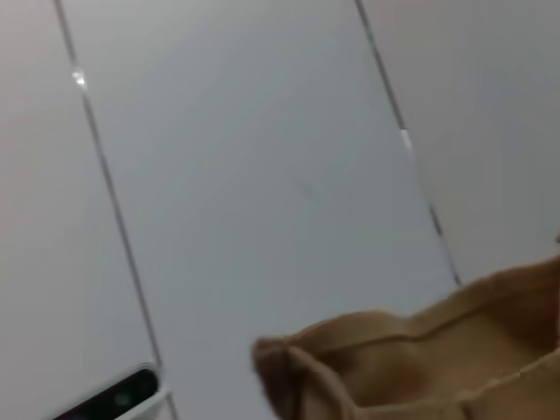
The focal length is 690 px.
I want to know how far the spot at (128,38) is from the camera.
Looks like 867 millimeters.
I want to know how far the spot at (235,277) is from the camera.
Looks like 837 millimeters.
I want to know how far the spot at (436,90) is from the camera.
Looks like 858 millimeters.
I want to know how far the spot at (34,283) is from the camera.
Looks like 766 millimeters.
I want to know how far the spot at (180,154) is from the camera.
Looks like 852 millimeters.
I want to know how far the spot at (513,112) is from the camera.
Looks like 737 millimeters.
